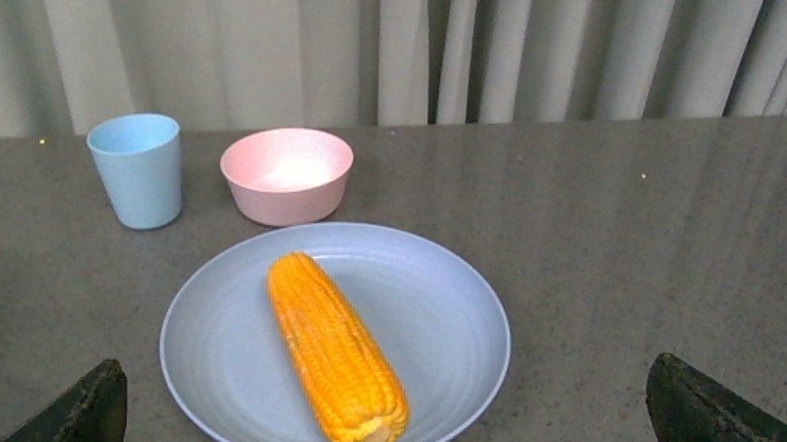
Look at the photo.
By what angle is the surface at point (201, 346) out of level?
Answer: 32°
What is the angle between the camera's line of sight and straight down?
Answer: 58°
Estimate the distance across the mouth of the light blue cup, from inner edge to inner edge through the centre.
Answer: 7.0 cm
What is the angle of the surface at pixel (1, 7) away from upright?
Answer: 5°
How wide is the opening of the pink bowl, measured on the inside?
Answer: 10.6 cm
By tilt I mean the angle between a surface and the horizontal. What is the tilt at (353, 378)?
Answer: 13°
